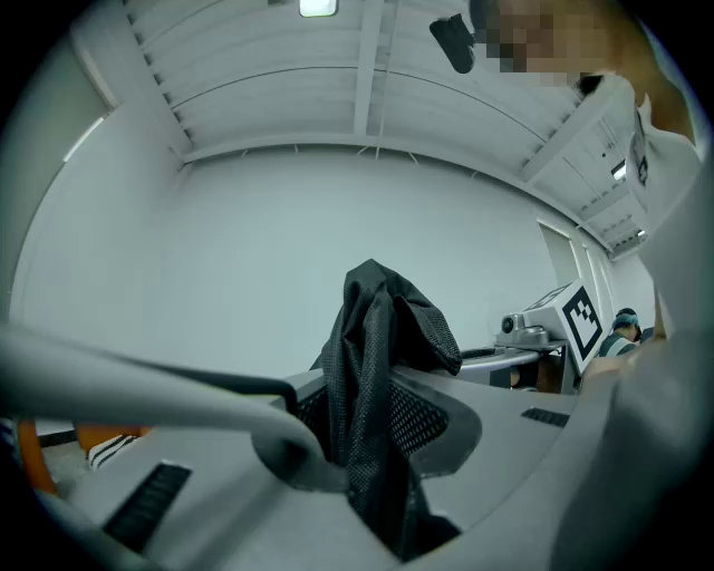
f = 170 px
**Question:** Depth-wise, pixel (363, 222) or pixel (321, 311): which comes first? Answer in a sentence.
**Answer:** From the camera's viewpoint, the closer of pixel (363, 222) and pixel (321, 311) is pixel (321, 311).

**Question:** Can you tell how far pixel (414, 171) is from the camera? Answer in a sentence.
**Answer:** From the viewpoint of this photo, pixel (414, 171) is 50.5 inches away.

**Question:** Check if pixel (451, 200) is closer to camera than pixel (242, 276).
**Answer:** No

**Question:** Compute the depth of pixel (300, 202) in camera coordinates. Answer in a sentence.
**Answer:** The camera's distance to pixel (300, 202) comes out to 43.5 inches.

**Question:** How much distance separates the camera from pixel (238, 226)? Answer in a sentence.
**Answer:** In camera coordinates, pixel (238, 226) has a depth of 40.0 inches.

